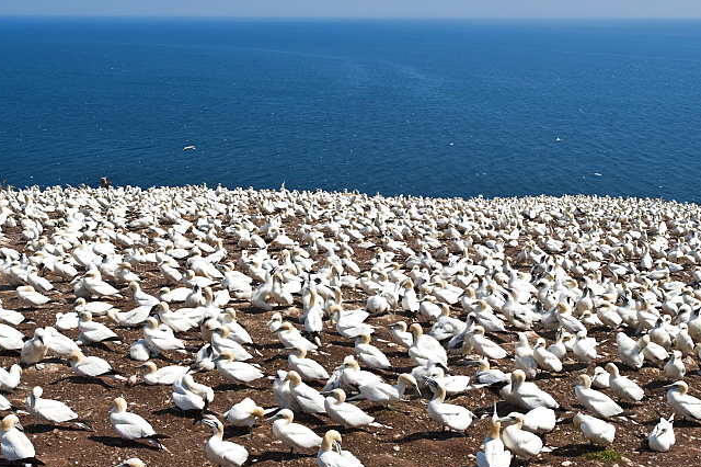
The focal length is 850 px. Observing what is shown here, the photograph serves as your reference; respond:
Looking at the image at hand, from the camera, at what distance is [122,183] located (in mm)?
59633

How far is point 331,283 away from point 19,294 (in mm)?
6020

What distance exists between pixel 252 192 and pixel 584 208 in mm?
13494

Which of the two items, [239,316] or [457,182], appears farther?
[457,182]

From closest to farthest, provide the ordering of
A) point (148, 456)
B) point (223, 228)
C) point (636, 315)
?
point (148, 456)
point (636, 315)
point (223, 228)

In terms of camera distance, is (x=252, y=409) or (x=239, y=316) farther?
(x=239, y=316)

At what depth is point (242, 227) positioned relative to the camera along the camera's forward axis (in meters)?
23.8

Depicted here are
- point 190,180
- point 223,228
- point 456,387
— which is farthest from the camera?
point 190,180

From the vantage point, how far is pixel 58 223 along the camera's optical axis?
24.1 m

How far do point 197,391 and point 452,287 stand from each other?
7645mm

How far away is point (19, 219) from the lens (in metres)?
24.6

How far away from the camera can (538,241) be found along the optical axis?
85.1 ft

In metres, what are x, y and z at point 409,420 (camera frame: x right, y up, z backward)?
(0.77, -2.46, -11.15)

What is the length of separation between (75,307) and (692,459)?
33.8 ft

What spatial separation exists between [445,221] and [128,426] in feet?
61.7

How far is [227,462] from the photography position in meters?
9.12

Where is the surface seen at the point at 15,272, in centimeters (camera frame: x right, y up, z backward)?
(-655, -76, -1656)

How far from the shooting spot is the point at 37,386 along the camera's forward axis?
11.5m

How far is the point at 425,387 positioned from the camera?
11967 millimetres

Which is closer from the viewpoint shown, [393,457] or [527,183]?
[393,457]

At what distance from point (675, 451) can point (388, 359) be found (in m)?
4.57

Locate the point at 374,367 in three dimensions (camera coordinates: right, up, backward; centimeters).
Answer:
(35, -201, -1268)

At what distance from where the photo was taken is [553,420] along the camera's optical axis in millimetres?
10505
